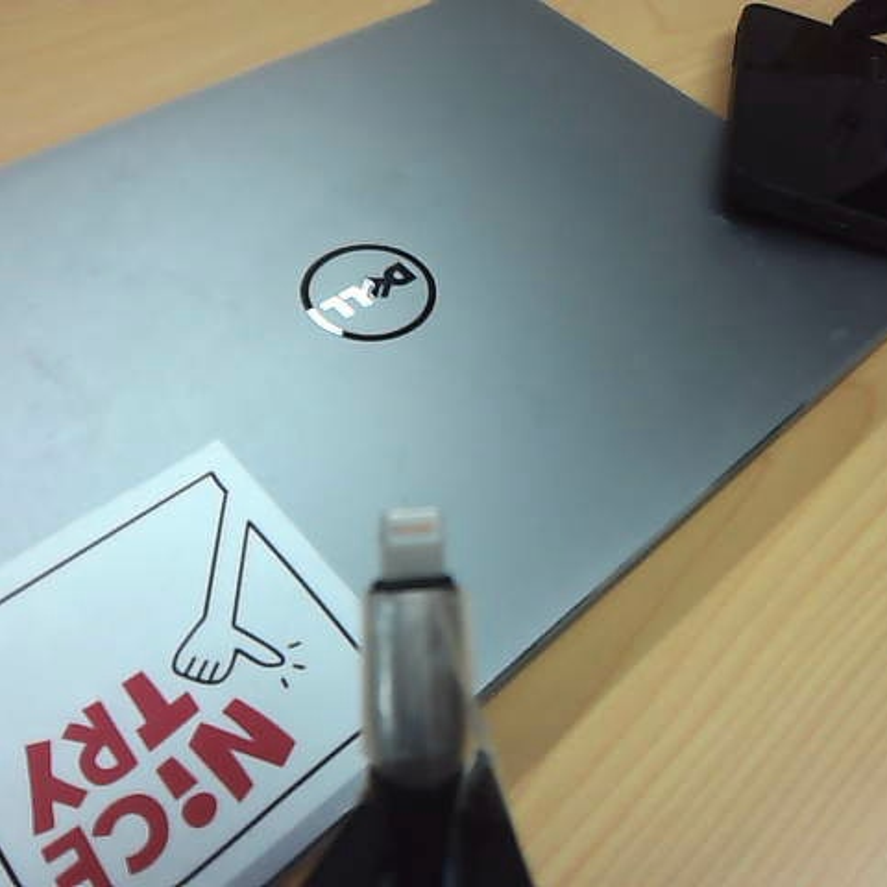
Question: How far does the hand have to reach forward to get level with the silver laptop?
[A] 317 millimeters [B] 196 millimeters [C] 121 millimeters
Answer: B

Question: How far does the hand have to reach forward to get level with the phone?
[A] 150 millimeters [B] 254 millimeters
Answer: B

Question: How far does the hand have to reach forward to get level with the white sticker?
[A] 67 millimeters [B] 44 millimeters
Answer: A

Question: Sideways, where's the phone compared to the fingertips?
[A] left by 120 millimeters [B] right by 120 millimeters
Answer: B

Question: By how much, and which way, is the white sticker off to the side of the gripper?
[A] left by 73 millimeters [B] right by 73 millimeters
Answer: A

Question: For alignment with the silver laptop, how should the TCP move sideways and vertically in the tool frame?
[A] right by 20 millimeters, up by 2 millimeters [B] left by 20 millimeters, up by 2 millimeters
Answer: B

